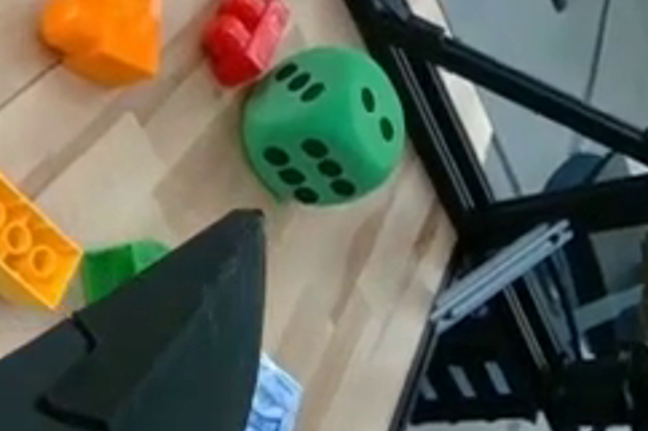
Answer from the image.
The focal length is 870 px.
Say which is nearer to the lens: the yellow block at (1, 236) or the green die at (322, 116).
the yellow block
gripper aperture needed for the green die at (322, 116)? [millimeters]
approx. 103 mm
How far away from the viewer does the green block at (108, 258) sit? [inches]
approx. 16.6 in
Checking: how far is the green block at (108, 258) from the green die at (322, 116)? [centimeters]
approx. 15.7 cm
